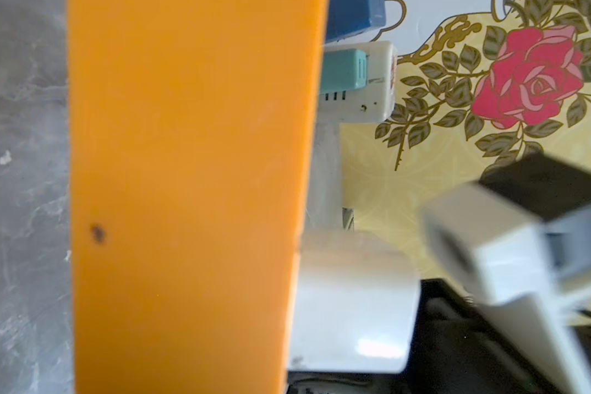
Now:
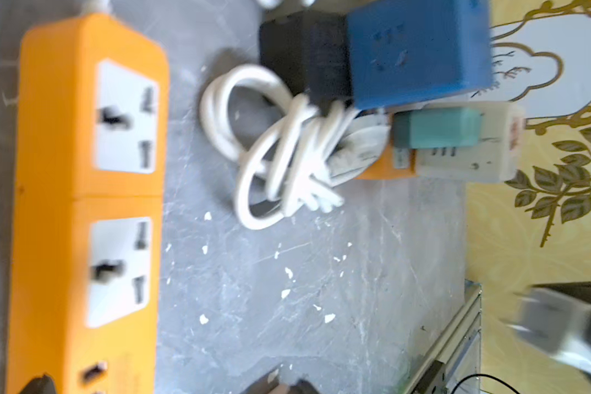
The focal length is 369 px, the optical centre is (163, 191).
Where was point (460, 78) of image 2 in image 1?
[368, 16]
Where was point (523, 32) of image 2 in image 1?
out of view
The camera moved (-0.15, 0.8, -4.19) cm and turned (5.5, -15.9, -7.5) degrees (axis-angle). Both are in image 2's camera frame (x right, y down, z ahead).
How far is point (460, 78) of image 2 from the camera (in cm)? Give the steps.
In image 1: (368, 16)
Lens distortion: small, but non-square pixels can throw off triangulation
Estimated depth ≈ 19.3 cm
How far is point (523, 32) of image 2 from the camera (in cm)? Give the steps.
In image 1: out of view, so can't triangulate
Estimated depth ≈ 51.3 cm
